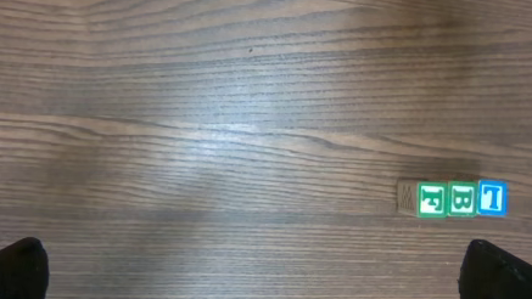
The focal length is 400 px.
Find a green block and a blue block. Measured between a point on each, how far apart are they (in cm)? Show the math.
Green block: at (460, 198), depth ~ 33.8 cm
Blue block: at (493, 189), depth ~ 34.0 cm
Difference in the image plane ~ 3.1 cm
Depth difference = 34.0 - 33.8 = 0.2 cm
Total distance = sqrt(difference in the image plane**2 + depth difference**2) = sqrt(3.1**2 + 0.2**2) = 3.1 cm
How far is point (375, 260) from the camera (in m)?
0.355
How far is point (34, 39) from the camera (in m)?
0.308
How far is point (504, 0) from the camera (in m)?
0.406
